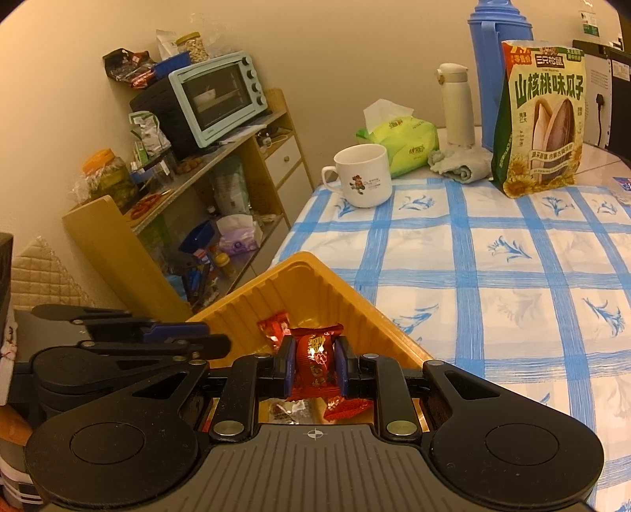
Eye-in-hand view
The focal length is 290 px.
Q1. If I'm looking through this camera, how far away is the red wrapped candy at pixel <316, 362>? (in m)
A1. I'd say 0.130m.

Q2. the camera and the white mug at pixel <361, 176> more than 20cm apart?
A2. Yes.

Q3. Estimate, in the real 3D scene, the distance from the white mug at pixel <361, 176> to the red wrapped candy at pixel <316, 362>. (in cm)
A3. I get 34.7cm.

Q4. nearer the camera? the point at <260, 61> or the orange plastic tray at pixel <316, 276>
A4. The orange plastic tray at pixel <316, 276> sits closer.

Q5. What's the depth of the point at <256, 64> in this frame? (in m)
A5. Around 1.014m.

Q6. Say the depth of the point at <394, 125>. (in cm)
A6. The depth is 49.0cm.

